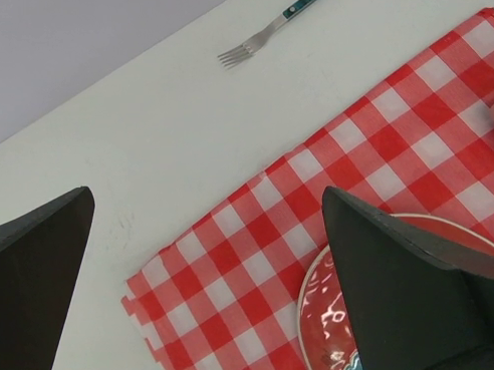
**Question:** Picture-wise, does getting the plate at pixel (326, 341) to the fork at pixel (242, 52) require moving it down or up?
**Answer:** up

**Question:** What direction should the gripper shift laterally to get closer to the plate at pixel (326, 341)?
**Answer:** right

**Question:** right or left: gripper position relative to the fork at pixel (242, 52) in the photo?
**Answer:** left

